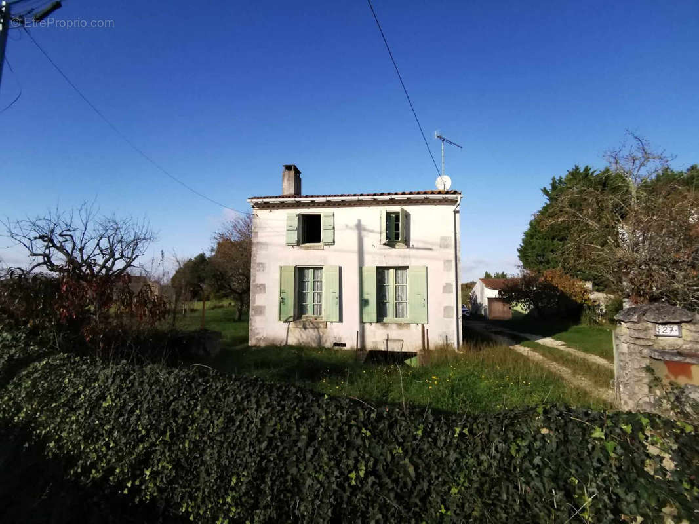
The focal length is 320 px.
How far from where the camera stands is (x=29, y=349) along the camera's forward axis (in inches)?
213

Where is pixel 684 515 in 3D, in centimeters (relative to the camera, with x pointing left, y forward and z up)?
(-162, 153, -123)

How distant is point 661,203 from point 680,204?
60cm

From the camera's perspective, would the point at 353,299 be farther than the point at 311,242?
No

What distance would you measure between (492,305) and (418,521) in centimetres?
2524

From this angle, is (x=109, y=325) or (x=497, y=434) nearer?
(x=497, y=434)

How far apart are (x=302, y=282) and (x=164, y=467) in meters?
7.36

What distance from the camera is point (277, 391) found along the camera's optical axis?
3020 millimetres

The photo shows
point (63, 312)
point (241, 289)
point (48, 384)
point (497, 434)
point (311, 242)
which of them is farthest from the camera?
point (241, 289)

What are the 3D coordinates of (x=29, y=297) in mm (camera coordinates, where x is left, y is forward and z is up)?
(6179, 6090, -689)

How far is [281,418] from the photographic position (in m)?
2.73

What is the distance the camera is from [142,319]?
20.0ft

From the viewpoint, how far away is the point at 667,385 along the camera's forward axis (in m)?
3.62

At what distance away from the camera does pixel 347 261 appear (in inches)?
392

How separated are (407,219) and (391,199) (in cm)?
78

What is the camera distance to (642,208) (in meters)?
12.7

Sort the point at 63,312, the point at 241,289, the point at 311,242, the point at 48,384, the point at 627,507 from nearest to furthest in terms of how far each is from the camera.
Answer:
the point at 627,507, the point at 48,384, the point at 63,312, the point at 311,242, the point at 241,289

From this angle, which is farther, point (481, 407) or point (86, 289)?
point (86, 289)

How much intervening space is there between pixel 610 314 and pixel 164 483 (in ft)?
64.9

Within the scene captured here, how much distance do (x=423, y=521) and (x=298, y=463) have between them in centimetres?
101

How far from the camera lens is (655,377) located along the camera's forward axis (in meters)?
3.33

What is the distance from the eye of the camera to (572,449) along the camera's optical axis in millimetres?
1942

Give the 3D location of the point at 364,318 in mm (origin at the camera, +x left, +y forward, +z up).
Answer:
(-452, 9672, -1738)
